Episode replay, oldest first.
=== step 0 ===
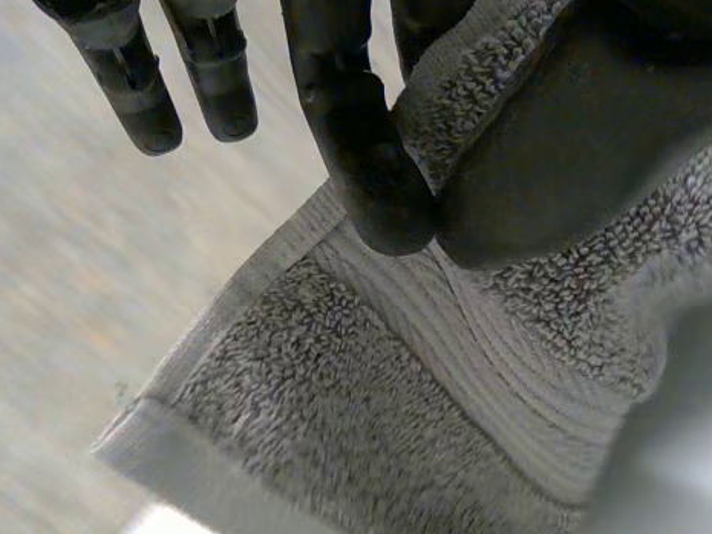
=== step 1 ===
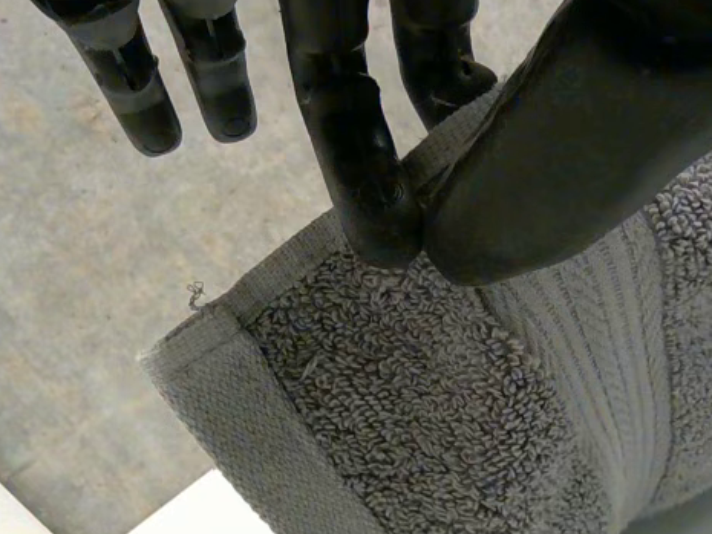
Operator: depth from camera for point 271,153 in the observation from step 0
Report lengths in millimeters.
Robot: The depth of point 271,153 in the observation from step 0 is 653 mm.
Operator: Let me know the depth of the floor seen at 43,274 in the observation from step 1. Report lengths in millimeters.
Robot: The floor seen at 43,274 in the observation from step 1 lies at roughly 684 mm from the camera.
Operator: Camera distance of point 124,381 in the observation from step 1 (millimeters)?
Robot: The distance from the camera to point 124,381 in the observation from step 1 comes out to 712 mm.
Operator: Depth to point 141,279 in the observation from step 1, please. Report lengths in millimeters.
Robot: The distance from the camera to point 141,279 in the observation from step 1 is 709 mm.
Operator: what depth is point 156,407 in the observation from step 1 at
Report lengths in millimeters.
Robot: The scene depth at point 156,407 in the observation from step 1 is 723 mm.
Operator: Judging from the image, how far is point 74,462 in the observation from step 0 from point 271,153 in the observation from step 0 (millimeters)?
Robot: In the real scene, point 74,462 in the observation from step 0 and point 271,153 in the observation from step 0 are separated by 365 mm, point to point.
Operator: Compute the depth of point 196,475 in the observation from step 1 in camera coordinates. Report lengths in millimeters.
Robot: Point 196,475 in the observation from step 1 appears at a camera distance of 739 mm.
